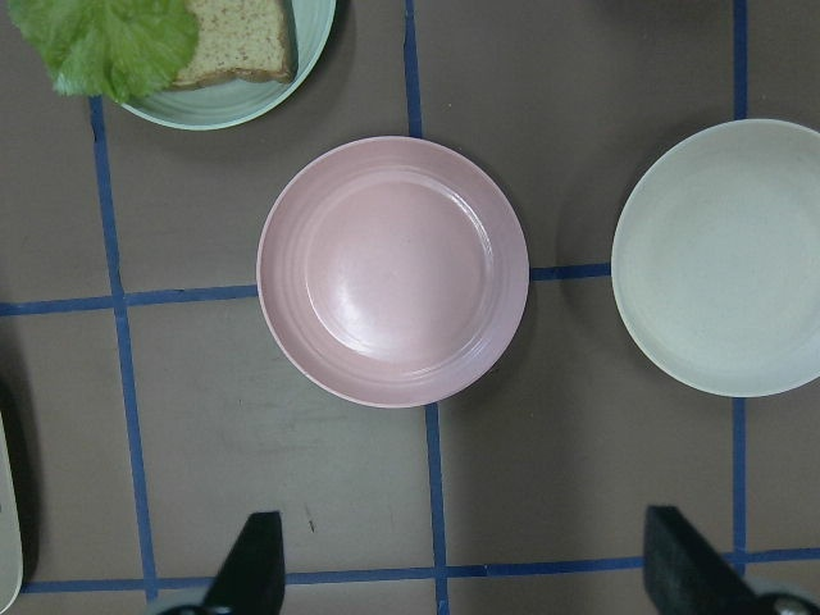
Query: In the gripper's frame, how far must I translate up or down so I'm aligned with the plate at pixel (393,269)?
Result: 5.4 centimeters up
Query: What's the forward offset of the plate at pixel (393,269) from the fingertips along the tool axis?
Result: about 31.1 centimeters
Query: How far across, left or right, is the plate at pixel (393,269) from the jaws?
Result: 3.0 centimeters to the left
